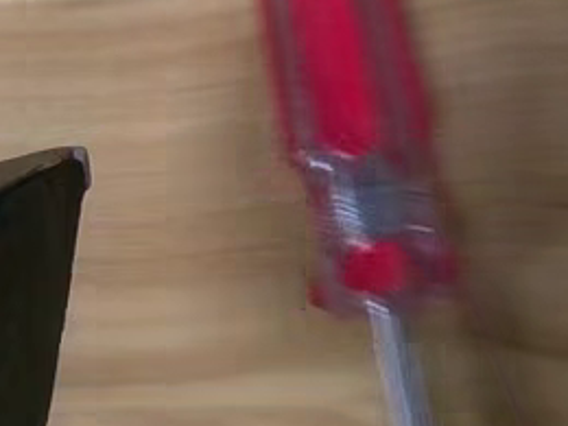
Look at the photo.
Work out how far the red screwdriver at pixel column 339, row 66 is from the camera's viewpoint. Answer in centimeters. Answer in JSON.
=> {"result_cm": 13.2}
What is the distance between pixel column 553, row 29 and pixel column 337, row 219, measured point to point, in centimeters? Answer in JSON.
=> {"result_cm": 5.2}
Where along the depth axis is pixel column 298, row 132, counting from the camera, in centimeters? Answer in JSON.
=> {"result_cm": 13.4}
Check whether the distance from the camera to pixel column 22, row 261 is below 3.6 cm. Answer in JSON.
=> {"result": false}
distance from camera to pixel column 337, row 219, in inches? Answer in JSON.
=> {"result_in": 5.1}
